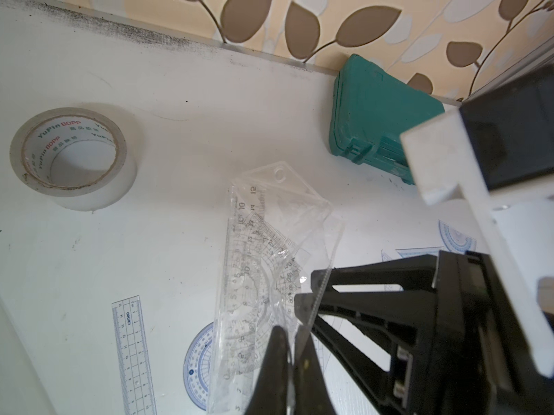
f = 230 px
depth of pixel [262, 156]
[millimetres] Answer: Roughly 374 mm from the viewpoint.
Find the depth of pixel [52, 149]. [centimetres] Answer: Roughly 28 cm from the viewpoint.
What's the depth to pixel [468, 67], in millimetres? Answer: Roughly 527 mm.
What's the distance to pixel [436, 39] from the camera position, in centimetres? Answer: That's 46 cm.
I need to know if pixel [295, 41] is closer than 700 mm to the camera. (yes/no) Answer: yes
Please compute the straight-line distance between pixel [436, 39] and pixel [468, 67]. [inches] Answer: Around 6 in, point to point.
